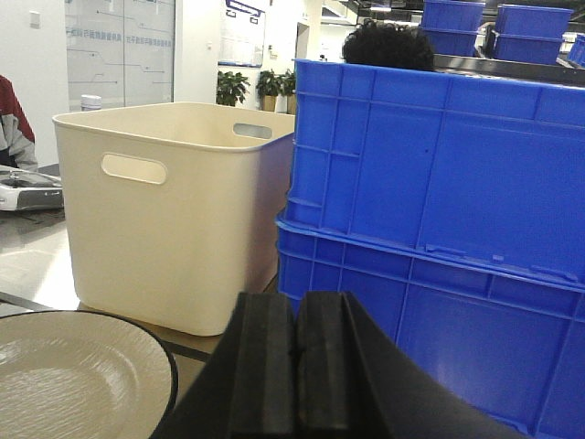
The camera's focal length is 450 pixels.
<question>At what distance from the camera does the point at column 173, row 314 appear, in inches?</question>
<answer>20.9 inches</answer>
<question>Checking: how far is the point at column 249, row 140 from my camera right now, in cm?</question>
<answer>80.2 centimeters</answer>
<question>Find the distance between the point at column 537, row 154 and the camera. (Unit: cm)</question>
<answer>37.6 centimeters</answer>
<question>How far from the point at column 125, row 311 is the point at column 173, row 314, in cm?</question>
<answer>6.7 centimeters</answer>
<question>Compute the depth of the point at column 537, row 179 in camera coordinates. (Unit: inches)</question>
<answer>15.0 inches</answer>
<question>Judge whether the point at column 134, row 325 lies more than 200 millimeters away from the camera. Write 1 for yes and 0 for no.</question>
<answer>1</answer>
